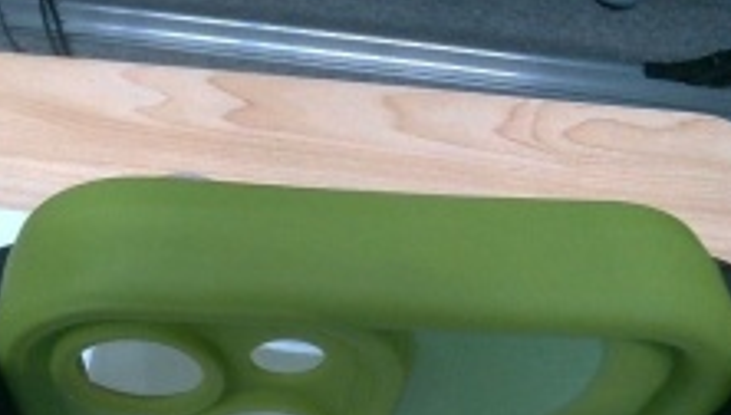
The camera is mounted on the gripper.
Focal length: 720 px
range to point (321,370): 72 millimetres
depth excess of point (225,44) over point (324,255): 1122 millimetres
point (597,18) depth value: 1326 millimetres
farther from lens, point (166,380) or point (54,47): Point (54,47)
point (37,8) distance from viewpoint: 1187 millimetres
